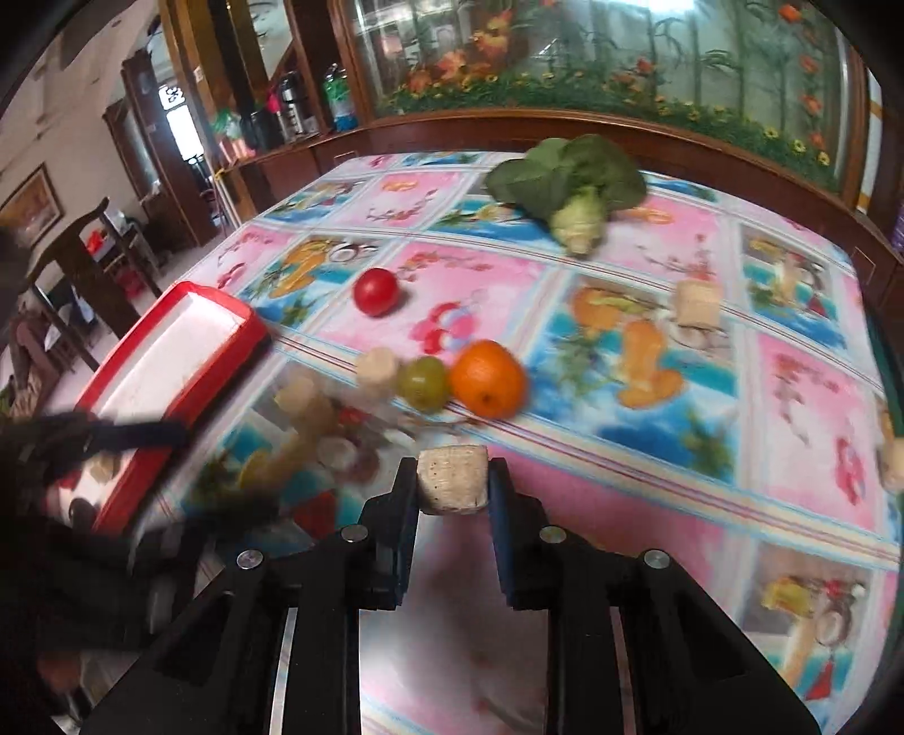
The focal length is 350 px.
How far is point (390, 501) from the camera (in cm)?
9.0
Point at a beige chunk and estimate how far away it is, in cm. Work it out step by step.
Location: (450, 473)
Edge pixels: (418, 479), (487, 479)
Span in the image = 487 − 418 = 69 px
True span ≈ 2.1 cm
Depth = focal length × true span / span in the image = 350 × 2.1 / 69 = 10.7 cm
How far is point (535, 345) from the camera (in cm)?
18.7
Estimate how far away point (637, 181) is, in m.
0.20
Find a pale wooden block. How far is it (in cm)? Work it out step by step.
Location: (378, 368)
Edge pixels: (378, 347), (378, 399)
Span in the image = 399 − 347 = 52 px
True span ≈ 2.7 cm
Depth = focal length × true span / span in the image = 350 × 2.7 / 52 = 18.2 cm
